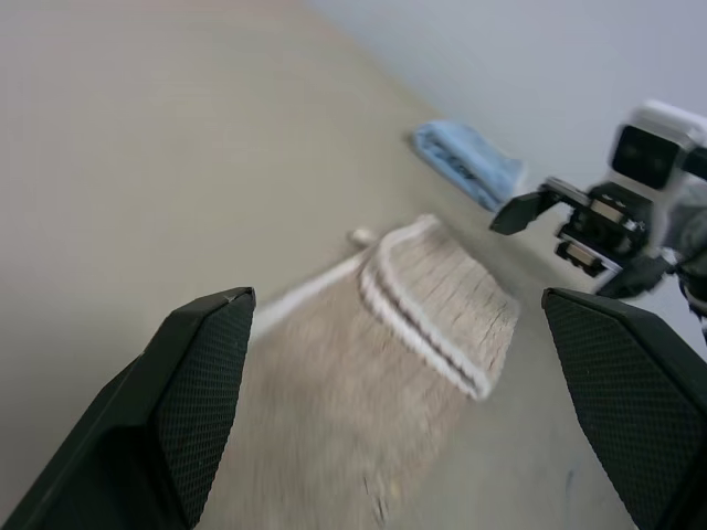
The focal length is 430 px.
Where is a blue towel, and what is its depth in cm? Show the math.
Position in the image: (453, 148)
Edge pixels: (418, 127), (513, 191)
Apparent size = √((513 − 418)² + (191 − 127)²) = 115 px
Real size ≈ 14.7 cm
Distance = focal length × real size ÷ apparent size = 430 × 14.7 ÷ 115 = 55.0 cm
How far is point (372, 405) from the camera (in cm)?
21.8
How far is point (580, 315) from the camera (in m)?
0.088
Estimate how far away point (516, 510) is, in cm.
23.2
